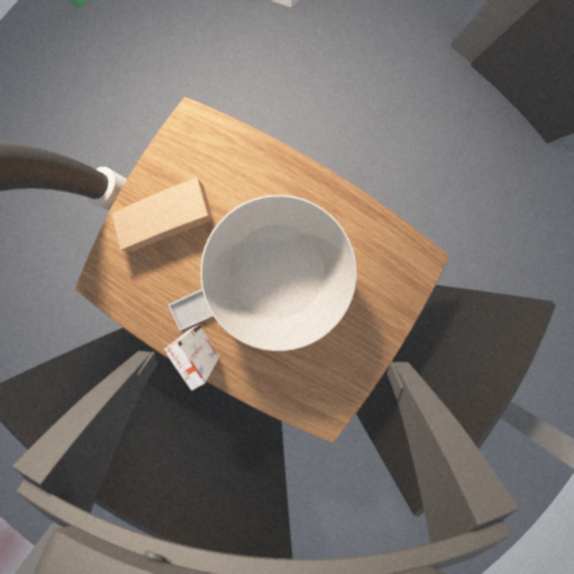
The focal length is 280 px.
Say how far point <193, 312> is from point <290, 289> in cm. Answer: 21
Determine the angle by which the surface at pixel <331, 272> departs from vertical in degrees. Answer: 20
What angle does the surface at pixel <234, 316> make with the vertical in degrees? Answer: 11
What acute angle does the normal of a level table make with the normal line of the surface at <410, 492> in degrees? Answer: 90
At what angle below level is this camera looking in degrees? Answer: 85
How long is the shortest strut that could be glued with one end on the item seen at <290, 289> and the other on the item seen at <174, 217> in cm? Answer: 5
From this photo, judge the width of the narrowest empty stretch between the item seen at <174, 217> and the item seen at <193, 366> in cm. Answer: 19
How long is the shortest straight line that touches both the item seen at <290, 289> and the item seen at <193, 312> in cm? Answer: 4
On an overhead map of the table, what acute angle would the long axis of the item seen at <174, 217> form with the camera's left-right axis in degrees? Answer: 17
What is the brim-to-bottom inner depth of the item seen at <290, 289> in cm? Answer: 13
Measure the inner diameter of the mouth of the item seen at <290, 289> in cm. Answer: 24
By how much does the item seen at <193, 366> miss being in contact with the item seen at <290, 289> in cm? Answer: 7
